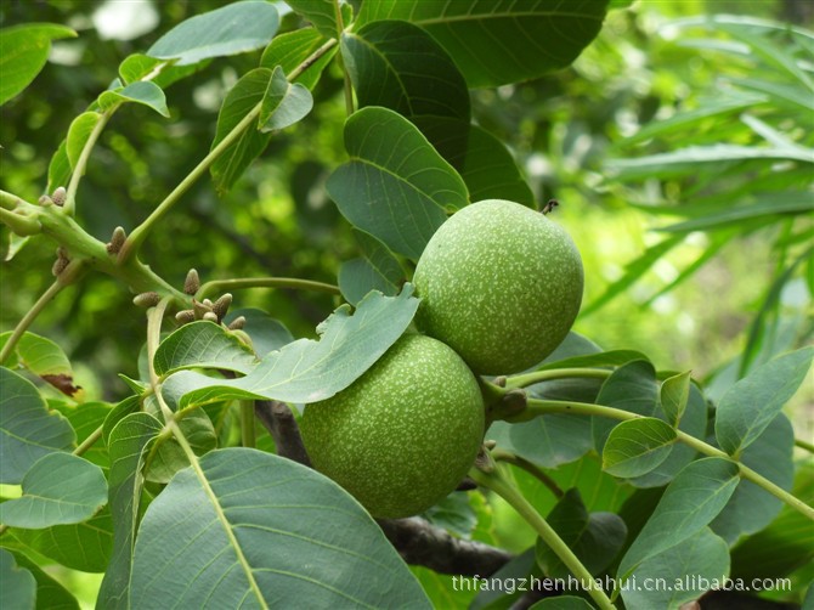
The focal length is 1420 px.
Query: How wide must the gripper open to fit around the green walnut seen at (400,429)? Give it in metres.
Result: 0.042 metres
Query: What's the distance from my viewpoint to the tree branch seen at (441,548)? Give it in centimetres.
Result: 41.9 centimetres
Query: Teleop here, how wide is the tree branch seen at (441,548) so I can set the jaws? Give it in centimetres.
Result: 1.2 centimetres
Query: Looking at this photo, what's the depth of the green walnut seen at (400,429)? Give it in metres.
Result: 0.335 metres
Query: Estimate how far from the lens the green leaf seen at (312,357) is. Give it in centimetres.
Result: 33.1 centimetres
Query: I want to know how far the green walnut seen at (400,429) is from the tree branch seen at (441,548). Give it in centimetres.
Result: 9.5 centimetres
